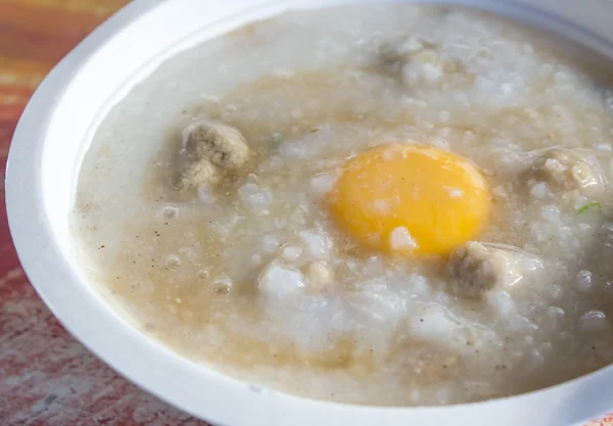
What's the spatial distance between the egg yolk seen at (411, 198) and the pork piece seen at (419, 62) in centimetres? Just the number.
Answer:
5.2
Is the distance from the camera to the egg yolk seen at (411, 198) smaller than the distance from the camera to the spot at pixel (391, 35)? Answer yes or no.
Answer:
Yes
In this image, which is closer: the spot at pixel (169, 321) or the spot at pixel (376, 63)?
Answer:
spot at pixel (169, 321)
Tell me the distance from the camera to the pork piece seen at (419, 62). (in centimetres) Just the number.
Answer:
28.3
